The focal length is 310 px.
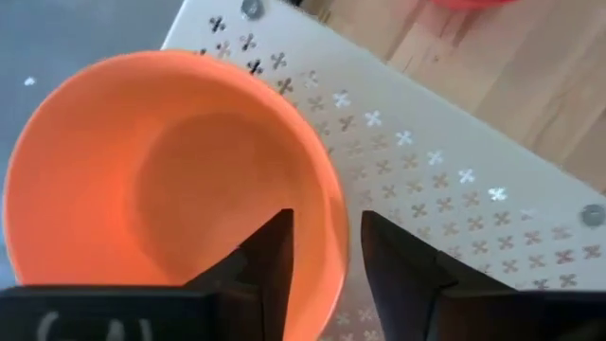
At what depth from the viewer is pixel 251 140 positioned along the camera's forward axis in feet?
0.463

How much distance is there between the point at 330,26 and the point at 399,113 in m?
0.181

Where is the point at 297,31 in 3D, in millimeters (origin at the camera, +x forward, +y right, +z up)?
(139, -3, 64)

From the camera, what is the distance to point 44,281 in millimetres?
120

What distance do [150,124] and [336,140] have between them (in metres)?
0.085

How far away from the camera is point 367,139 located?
141 mm

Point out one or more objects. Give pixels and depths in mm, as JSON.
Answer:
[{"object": "orange mini bowl", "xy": [162, 180], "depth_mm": 149}]

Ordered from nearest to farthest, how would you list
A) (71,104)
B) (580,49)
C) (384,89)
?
(71,104)
(384,89)
(580,49)

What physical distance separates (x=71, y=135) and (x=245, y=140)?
0.229 feet

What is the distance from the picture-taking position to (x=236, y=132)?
0.462 ft

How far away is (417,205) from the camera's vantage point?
0.142 m

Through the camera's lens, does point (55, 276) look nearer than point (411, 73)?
Yes

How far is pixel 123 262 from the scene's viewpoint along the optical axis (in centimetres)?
14.2

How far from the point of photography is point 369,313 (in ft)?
0.493

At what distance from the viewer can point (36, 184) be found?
120mm

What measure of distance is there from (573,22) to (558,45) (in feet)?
0.069

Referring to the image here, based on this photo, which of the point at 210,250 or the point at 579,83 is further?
the point at 579,83

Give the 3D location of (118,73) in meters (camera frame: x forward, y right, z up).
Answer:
(0.110, -0.068, 0.036)
